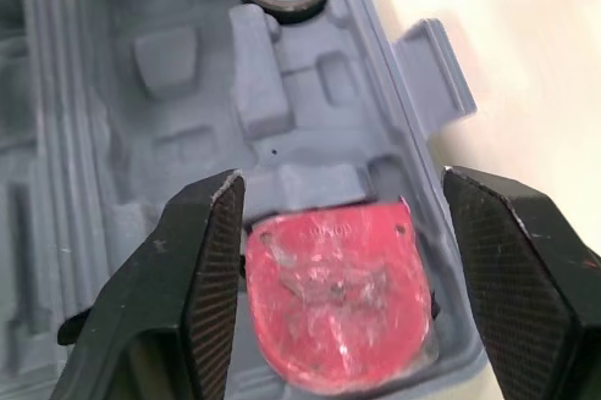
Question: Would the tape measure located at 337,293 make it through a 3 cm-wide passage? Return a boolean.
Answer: false

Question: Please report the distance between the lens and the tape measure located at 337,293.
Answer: 15.3 cm

